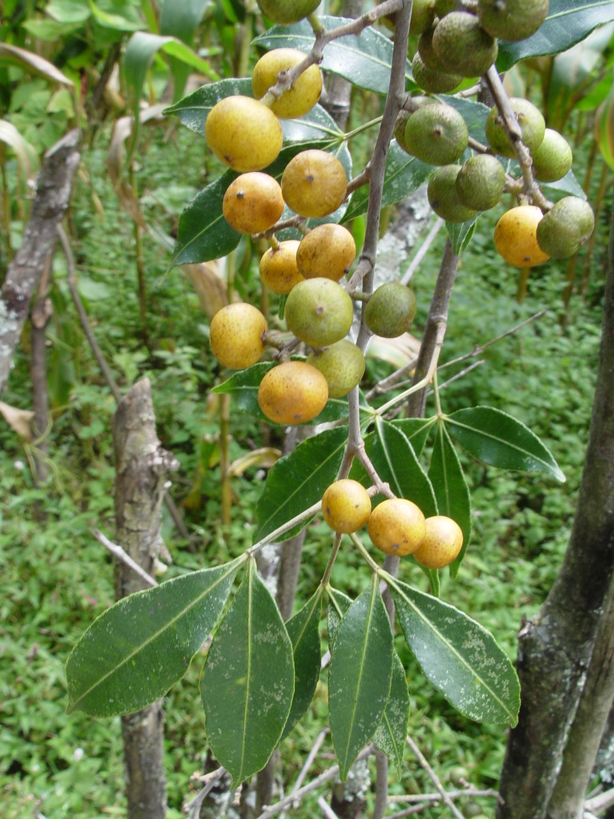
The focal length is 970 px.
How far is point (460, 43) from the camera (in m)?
0.26
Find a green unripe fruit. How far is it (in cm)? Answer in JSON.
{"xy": [318, 311], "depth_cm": 27.3}
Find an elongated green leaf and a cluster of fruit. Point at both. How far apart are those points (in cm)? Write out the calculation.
Elongated green leaf: pixel (248, 681), depth: about 33.4 cm
Cluster of fruit: pixel (392, 524), depth: about 31.1 cm
Offset in the image plane: about 7.4 cm
Depth offset = 33.4 - 31.1 = 2.3 cm
Straight-line distance = sqrt(offset in the image plane^2 + depth offset^2) = sqrt(7.4^2 + 2.3^2) = 7.7 cm
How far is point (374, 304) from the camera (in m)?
0.30
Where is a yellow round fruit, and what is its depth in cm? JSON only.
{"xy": [243, 133], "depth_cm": 27.4}
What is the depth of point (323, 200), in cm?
28.5
